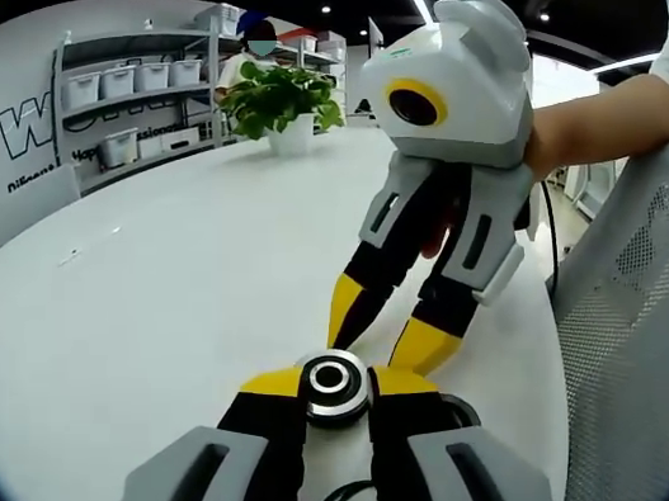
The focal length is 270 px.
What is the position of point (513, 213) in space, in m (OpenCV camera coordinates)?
(0.080, -0.016, 0.101)

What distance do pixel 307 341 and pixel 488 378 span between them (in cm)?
11.7

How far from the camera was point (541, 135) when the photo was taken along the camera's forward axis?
0.12 m

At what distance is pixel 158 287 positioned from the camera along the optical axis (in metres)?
0.22

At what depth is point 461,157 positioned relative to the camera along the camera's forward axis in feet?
0.39

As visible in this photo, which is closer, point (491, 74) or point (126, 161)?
point (491, 74)

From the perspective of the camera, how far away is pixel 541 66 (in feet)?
10.60

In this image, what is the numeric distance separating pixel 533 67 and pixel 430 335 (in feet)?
21.00

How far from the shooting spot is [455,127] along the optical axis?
0.10 meters

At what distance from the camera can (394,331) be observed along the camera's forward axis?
172 mm

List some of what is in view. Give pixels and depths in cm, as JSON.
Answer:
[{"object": "wheel", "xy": [333, 377], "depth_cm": 12.3}, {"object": "potted plant", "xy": [276, 102], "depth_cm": 65.5}]

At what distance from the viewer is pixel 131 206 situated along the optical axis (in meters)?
0.46

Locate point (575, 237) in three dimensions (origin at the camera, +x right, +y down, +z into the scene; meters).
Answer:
(2.572, -0.119, 2.005)

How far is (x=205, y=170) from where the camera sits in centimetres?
68.4

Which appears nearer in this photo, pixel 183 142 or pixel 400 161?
pixel 400 161

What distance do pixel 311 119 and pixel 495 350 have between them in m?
0.77

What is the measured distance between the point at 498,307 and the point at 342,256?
149 mm

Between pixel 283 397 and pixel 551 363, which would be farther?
pixel 551 363
